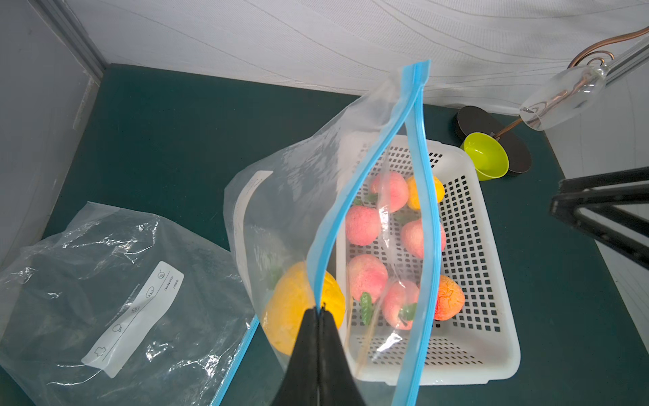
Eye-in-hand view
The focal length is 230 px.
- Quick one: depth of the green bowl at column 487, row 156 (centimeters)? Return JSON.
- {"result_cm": 55}
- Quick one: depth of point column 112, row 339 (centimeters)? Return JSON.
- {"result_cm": 32}
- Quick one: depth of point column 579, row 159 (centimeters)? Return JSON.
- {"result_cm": 64}
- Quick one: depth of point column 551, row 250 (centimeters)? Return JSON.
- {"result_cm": 52}
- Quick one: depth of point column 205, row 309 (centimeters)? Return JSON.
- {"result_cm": 35}
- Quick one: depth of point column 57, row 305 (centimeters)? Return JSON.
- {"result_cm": 31}
